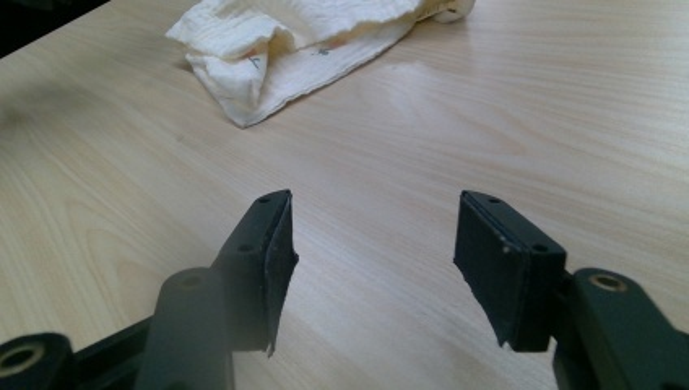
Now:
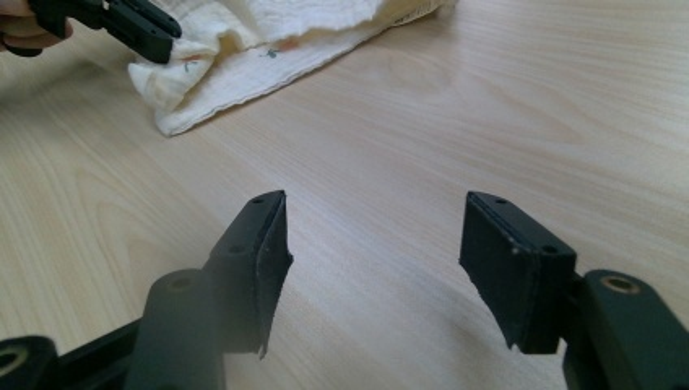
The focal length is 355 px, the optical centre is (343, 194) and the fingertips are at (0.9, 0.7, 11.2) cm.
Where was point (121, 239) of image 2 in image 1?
[109, 261]
